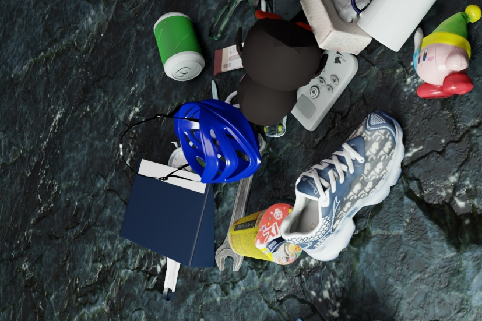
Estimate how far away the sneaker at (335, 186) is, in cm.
81.7
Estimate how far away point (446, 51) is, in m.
0.724
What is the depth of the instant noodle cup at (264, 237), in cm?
92.7
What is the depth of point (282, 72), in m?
0.836
